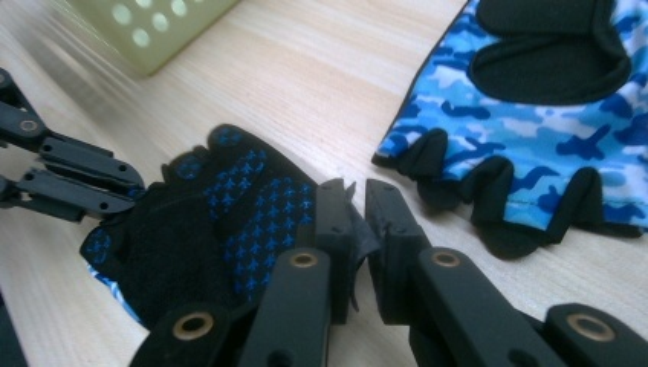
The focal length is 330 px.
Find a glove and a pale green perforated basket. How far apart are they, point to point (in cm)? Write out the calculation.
Glove: pixel (187, 250), depth ≈ 10.3 cm
Pale green perforated basket: pixel (147, 28), depth ≈ 19.6 cm
Gap in the image plane ≈ 12.9 cm
Depth gap = 19.6 − 10.3 = 9.3 cm
Distance = √(gap in the image plane² + depth gap²) = √(12.9² + 9.3²) = 15.9 cm
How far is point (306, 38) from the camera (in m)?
0.19
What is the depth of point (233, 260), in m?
0.10
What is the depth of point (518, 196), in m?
0.11
